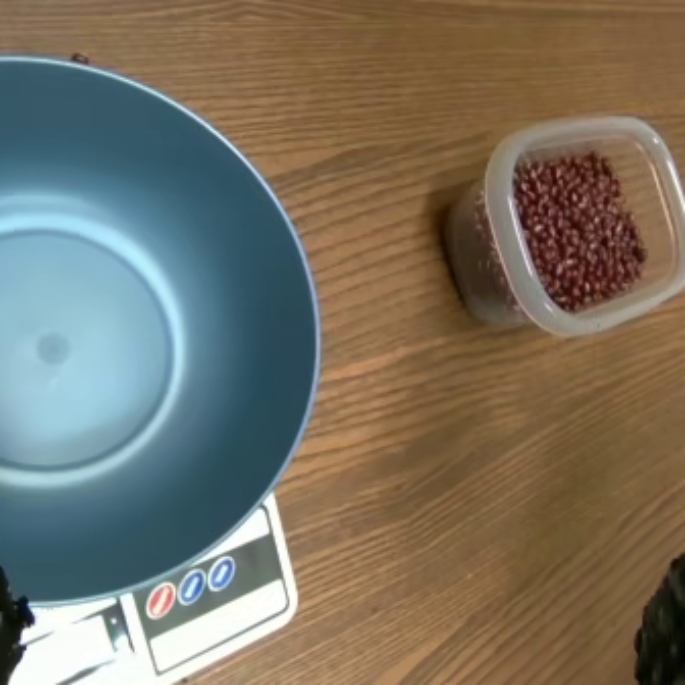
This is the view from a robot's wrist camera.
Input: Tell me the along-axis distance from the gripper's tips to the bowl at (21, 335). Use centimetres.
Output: 15.7 cm.
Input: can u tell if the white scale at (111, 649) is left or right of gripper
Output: Left.
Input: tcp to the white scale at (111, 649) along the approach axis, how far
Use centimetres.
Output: 12.3 cm.
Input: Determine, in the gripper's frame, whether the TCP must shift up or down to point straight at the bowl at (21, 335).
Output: Down.
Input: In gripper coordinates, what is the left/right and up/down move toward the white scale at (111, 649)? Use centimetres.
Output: 9.6 cm left, 15.3 cm down.
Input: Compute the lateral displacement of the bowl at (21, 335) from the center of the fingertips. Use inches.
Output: 4.7 in left.
